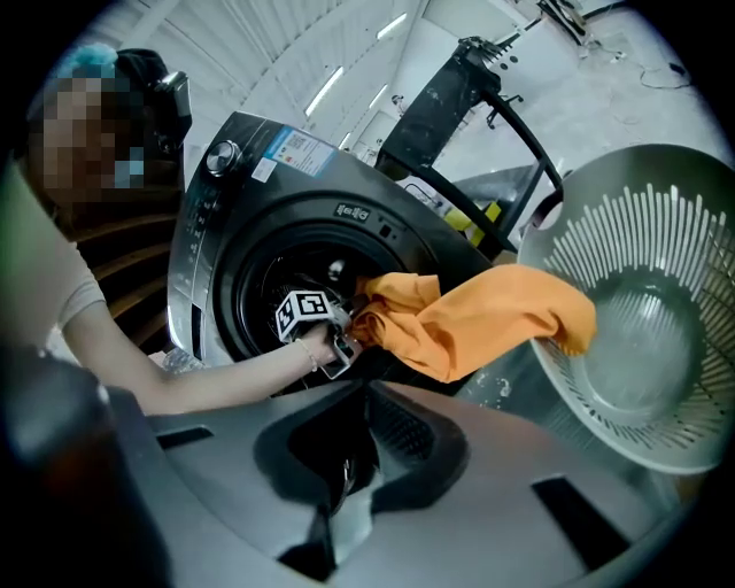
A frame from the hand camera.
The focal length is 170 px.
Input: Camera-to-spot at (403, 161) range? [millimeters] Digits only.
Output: 405
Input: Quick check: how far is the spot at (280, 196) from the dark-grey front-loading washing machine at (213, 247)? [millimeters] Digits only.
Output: 158
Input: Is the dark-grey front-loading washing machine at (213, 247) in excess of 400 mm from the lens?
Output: No
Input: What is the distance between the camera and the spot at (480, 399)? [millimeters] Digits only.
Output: 405
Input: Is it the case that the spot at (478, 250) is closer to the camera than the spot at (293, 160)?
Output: No
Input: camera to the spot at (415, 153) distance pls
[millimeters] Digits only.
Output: 395
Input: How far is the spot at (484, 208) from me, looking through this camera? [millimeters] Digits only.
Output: 589
